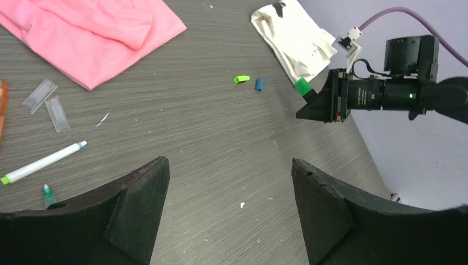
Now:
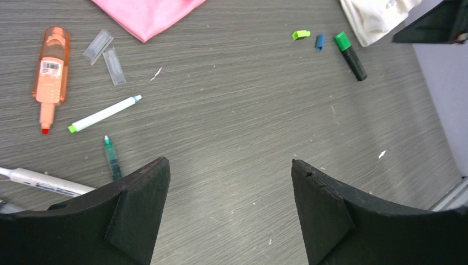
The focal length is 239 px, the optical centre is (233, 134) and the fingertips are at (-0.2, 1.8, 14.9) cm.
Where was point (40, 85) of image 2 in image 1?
out of view
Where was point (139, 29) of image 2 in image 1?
[85, 78]
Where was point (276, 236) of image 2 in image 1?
out of view
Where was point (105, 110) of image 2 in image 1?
[45, 158]
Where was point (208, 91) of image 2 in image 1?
[156, 133]
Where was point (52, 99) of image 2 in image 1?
out of view
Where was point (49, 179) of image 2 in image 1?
out of view
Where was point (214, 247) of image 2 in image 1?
out of view
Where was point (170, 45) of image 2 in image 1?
[117, 92]
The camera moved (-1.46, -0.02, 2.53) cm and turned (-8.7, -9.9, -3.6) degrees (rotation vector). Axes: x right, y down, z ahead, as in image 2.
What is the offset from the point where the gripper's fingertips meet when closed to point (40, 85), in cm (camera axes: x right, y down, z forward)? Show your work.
Same point in image 1: out of view, so can't triangulate
Depth by eye ≈ 23.3 cm
Right of the camera ≈ -19.2 cm
Down from the camera ≈ -4.8 cm
Offset = (right, down, depth) − fingertips = (-19.2, -4.8, 23.3) − (-0.2, 1.8, 14.9) = (-19.0, -6.6, 8.4) cm
Between the fingers? no
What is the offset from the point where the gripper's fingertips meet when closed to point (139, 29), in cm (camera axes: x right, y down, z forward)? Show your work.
Same point in image 1: (85, 78)
Lens distortion: small
Corrected for the turn = (85, 78) rotated by (8.7, 9.9, 3.6) degrees = (136, 37)
Shift in y = 37 − 29 = 8 px, too small to triangulate
Depth by eye ≈ 29.2 cm
Right of the camera = (x − centre x) × depth ÷ focal length = (139 − 233) × 29.2 ÷ 239 = -11.5 cm
Down from the camera = (y − centre y) × depth ÷ focal length = (29 − 134) × 29.2 ÷ 239 = -12.8 cm
Offset = (right, down, depth) − fingertips = (-11.5, -12.8, 29.2) − (-0.2, 1.8, 14.9) = (-11.3, -14.6, 14.3) cm
Between the fingers? no
